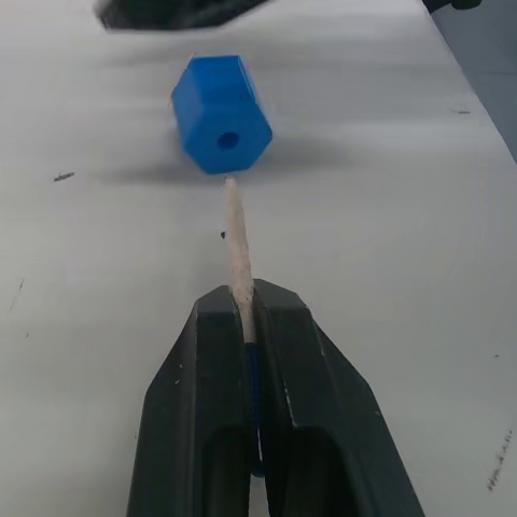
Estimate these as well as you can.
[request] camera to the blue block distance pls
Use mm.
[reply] 133 millimetres
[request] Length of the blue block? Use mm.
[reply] 42 millimetres
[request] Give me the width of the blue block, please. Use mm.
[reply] 28 millimetres
